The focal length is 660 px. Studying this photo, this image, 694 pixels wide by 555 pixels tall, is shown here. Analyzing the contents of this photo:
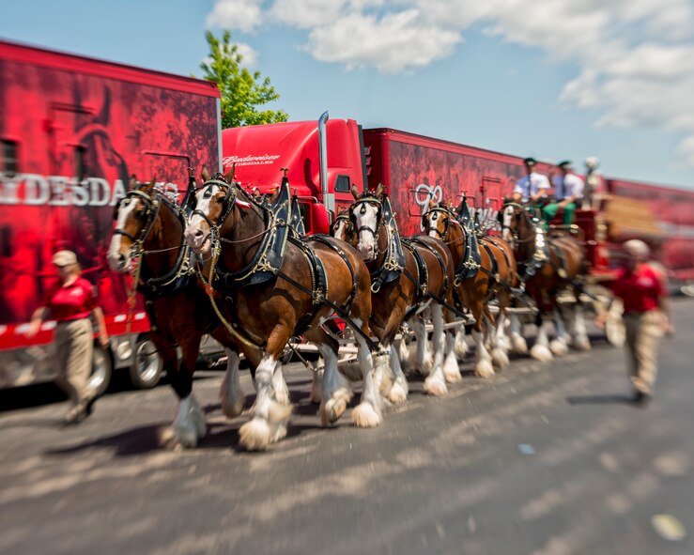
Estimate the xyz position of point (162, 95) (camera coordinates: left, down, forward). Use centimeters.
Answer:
(248, -246, 888)

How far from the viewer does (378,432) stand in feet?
21.7

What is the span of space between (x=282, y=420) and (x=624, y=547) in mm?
3141

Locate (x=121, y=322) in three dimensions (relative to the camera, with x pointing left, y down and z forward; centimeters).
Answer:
(294, 59, 859)

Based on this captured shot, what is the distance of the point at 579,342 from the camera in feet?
39.5

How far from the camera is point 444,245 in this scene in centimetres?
941

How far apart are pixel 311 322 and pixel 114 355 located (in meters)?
3.56

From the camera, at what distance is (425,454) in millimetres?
5809

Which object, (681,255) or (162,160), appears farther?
(681,255)

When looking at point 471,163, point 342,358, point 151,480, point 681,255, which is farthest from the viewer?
point 681,255

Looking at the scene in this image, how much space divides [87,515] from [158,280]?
85.6 inches

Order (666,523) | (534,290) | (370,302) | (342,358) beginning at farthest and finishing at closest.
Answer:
1. (534,290)
2. (342,358)
3. (370,302)
4. (666,523)

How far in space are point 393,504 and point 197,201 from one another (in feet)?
9.69

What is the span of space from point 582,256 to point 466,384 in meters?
5.13

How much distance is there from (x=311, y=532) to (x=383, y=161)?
9.00m

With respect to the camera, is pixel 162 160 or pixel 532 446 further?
pixel 162 160

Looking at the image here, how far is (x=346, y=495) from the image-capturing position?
4.77 m

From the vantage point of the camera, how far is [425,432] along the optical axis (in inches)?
258

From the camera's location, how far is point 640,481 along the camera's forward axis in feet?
16.5

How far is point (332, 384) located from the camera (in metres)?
6.93

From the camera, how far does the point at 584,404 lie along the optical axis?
7.54m

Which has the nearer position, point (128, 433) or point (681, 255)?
point (128, 433)

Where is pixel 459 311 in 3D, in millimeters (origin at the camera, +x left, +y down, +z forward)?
(-1658, 497, 9695)
